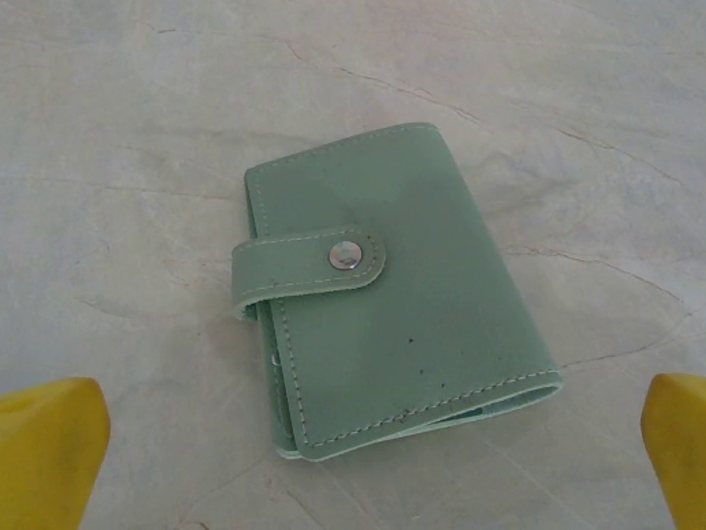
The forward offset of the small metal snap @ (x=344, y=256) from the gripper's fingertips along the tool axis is 2.8 inches.
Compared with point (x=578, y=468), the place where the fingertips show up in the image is higher.
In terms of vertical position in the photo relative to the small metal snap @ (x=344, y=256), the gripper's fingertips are further down.
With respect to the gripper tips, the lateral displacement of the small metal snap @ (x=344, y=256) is 0.3 inches left.
